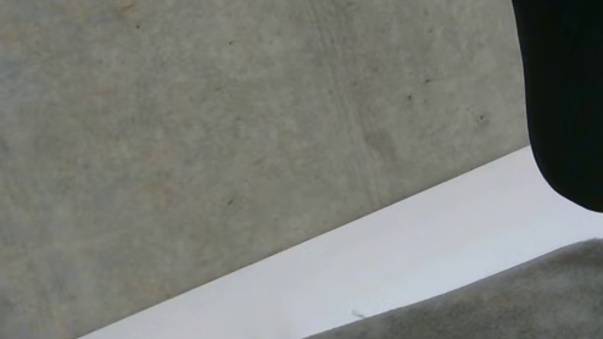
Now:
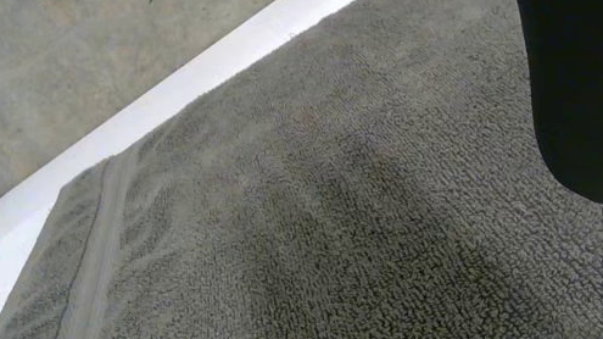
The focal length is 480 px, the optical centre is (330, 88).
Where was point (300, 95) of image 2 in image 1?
out of view
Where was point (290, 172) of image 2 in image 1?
out of view
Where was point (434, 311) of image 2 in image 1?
out of view
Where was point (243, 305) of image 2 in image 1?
out of view
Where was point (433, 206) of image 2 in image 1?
out of view
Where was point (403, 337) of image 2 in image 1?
out of view
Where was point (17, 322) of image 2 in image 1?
out of view
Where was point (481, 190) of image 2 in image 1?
out of view
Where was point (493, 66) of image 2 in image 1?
out of view
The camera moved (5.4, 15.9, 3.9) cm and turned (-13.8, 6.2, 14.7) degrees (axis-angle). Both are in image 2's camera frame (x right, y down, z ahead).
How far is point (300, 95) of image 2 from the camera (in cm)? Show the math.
In image 1: out of view, so can't triangulate
Estimated depth ≈ 37.5 cm
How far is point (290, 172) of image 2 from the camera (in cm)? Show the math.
In image 1: out of view, so can't triangulate
Estimated depth ≈ 29.7 cm
